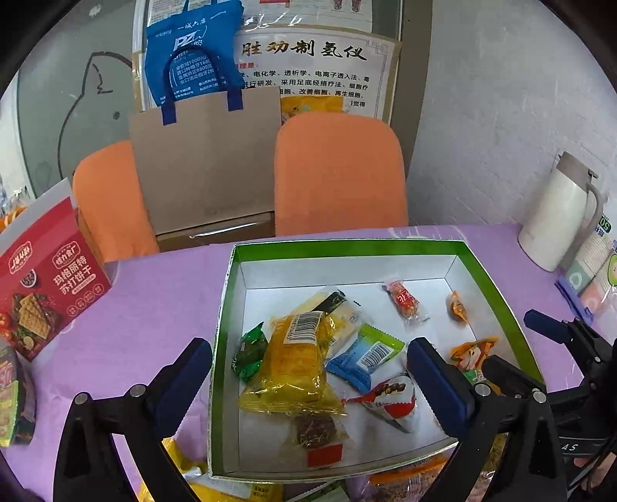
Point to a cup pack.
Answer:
(590, 267)

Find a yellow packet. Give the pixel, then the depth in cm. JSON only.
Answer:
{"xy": [295, 365], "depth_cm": 14.9}

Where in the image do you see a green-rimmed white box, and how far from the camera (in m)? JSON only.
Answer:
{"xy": [228, 294], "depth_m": 0.196}

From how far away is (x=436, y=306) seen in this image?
0.27m

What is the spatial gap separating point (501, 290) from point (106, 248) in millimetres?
1059

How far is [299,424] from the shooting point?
150 mm

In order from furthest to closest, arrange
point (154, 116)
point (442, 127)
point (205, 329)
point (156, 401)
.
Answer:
point (442, 127)
point (154, 116)
point (205, 329)
point (156, 401)

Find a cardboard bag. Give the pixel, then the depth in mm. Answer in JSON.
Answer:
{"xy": [208, 155], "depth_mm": 532}

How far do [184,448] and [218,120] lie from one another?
64.8 centimetres

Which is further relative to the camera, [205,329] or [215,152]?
[215,152]

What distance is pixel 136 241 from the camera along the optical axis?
615 millimetres

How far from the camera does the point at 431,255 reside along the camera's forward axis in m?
0.27

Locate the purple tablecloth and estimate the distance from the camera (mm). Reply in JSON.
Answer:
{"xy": [154, 301], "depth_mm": 255}

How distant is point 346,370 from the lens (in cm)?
19.5

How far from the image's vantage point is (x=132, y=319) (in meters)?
0.23

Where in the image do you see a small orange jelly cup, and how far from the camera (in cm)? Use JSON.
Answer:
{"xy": [457, 307], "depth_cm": 24.7}

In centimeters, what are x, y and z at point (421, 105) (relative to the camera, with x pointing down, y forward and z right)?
(-67.5, 71.7, 45.5)

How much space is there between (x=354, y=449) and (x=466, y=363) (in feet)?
0.42

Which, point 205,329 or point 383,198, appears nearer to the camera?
point 205,329

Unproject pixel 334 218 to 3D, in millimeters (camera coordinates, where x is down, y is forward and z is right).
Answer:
(-136, 604, 62)

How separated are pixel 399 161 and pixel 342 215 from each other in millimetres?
228

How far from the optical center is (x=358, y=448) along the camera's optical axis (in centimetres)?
15.7

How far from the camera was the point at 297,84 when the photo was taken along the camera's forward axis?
635mm
